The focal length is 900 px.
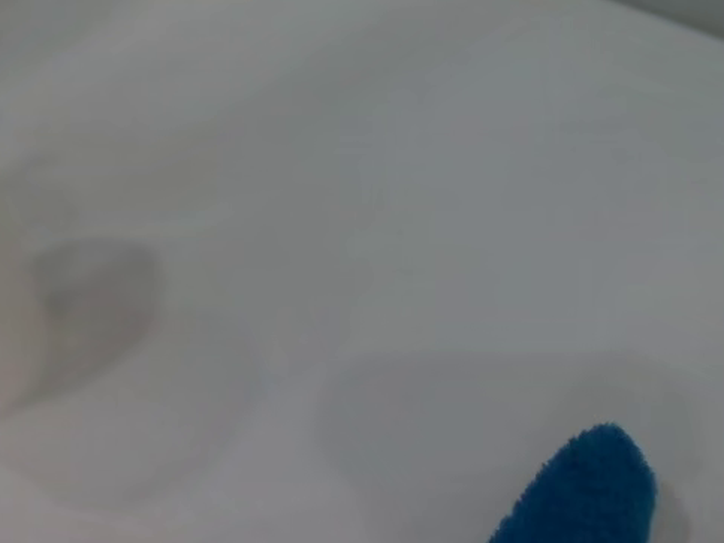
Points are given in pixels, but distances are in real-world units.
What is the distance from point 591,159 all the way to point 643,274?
0.059 meters

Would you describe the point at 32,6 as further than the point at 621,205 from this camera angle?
Yes

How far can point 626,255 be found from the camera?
0.303 meters

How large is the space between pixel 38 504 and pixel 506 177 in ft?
0.642

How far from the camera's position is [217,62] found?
424 mm

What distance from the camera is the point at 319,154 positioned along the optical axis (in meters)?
0.365

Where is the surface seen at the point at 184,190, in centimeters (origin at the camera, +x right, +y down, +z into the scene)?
(-7.2, -3.3, 36.5)

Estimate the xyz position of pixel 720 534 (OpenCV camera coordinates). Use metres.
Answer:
(0.092, 0.068, 0.236)

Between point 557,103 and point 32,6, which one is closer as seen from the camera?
point 557,103

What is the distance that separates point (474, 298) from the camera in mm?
302

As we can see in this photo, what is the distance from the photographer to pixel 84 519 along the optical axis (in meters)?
0.270

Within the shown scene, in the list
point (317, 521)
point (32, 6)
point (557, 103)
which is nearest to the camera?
point (317, 521)

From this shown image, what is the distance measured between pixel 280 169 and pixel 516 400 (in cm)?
14.5

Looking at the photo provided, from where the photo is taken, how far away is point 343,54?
41.0 cm

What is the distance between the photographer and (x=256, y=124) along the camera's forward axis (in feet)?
1.267

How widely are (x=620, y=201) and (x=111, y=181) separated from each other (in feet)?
0.667

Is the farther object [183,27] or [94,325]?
[183,27]

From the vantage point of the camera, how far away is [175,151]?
38.4 centimetres

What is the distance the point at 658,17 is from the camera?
386 mm

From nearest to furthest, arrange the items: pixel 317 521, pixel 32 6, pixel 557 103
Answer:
pixel 317 521 → pixel 557 103 → pixel 32 6

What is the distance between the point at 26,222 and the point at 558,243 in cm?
21.3

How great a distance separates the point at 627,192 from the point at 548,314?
6.1 centimetres

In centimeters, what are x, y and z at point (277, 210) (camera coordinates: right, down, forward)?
(-3.3, -2.4, 34.8)
